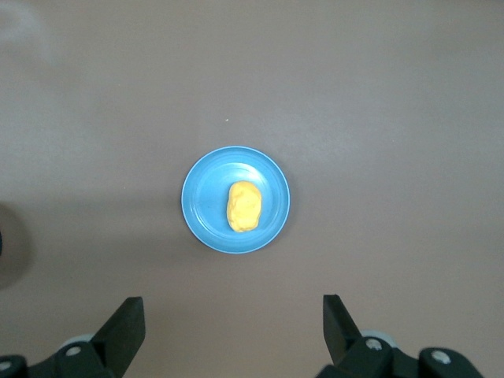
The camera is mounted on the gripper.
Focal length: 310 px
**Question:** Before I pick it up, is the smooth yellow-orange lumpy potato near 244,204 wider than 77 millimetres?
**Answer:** no

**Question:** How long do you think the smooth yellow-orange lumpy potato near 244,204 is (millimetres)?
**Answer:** about 89 millimetres

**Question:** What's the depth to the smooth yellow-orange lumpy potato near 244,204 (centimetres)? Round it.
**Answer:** about 53 centimetres

